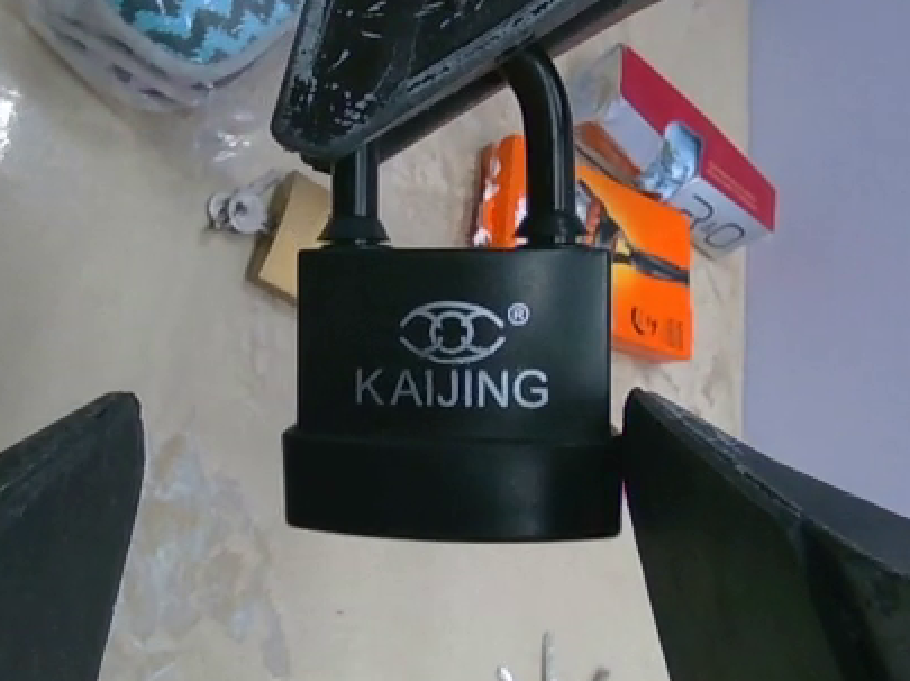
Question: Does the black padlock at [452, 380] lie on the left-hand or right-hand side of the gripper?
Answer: right

